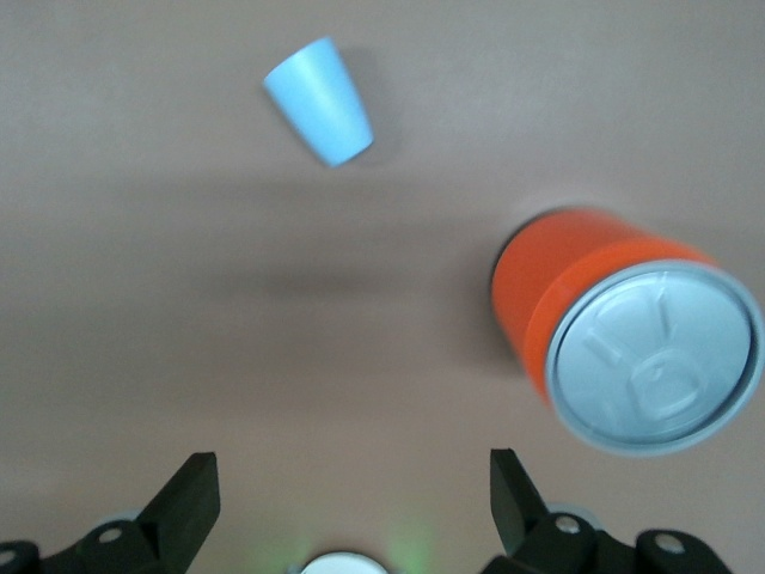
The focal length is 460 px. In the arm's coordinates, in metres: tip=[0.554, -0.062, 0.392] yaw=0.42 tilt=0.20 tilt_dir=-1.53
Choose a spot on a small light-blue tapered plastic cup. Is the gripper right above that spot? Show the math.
Small light-blue tapered plastic cup: pixel (312, 89)
Spot straight below the gripper: (398, 238)
Gap right in the image: about -0.076 m
Gap up in the image: about 0.156 m
Image right, in the arm's axes = (cos(yaw), sin(yaw)) = (cos(0.42), sin(0.42)) = (0.913, 0.408)
Image up, in the arm's axes = (-sin(yaw), cos(yaw)) = (-0.408, 0.913)
Move = gap right * image right + gap up * image up = -0.076 * (0.913, 0.408) + 0.156 * (-0.408, 0.913) = (-0.133, 0.111) m
Target = tip + move = (0.554, -0.062) + (-0.133, 0.111) = (0.421, 0.049) m
Distance to move = sqrt((-0.133)^2 + 0.111^2) = 0.173 m
Lined up (within 0.02 m)? 0.173 >= 0.02, so no
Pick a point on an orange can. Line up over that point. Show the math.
Orange can: pixel (628, 328)
Spot straight below the gripper: (398, 238)
Gap right in the image: about 0.181 m
Gap up in the image: about -0.028 m
Image right, in the arm's axes = (cos(yaw), sin(yaw)) = (cos(0.42), sin(0.42)) = (0.913, 0.408)
Image up, in the arm's axes = (-sin(yaw), cos(yaw)) = (-0.408, 0.913)
Move = gap right * image right + gap up * image up = 0.181 * (0.913, 0.408) + (-0.028) * (-0.408, 0.913) = (0.177, 0.048) m
Target = tip + move = (0.554, -0.062) + (0.177, 0.048) = (0.731, -0.014) m
Distance to move = sqrt(0.177^2 + 0.048^2) = 0.183 m
Lined up to begin with (within 0.02 m)? 0.183 >= 0.02, so no
